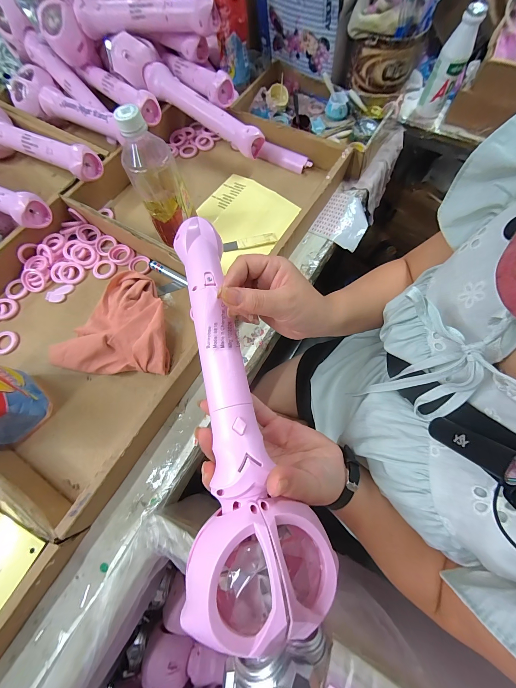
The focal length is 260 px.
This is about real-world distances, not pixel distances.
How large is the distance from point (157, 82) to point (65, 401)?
0.594 m

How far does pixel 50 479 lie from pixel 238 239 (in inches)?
17.15

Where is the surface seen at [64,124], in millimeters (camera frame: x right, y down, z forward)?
(-404, -458, 540)

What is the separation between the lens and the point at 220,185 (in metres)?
0.498

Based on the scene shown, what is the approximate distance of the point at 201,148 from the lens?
21.14 inches

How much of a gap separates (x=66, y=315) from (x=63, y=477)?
239 mm

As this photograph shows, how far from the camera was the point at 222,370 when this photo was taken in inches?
8.48

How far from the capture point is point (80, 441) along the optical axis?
342mm

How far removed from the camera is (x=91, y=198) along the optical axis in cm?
48.4

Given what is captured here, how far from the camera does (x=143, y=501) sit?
0.322 meters

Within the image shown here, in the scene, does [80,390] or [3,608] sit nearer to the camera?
[3,608]

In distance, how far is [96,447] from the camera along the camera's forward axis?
1.107ft

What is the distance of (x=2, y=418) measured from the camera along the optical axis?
0.974 ft

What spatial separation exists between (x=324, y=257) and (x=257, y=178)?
0.209 metres

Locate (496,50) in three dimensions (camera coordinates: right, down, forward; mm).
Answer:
(468, -577, 508)

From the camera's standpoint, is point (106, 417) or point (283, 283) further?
point (106, 417)

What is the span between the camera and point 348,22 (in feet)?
1.563

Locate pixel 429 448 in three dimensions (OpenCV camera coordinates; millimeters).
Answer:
(139, 85, 210)

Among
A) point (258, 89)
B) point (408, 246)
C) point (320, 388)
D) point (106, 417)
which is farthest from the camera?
point (408, 246)

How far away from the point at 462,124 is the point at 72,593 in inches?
38.50

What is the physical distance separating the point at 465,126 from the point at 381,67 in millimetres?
205

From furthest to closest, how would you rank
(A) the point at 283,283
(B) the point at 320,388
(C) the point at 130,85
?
(C) the point at 130,85
(B) the point at 320,388
(A) the point at 283,283

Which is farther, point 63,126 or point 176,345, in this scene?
point 63,126
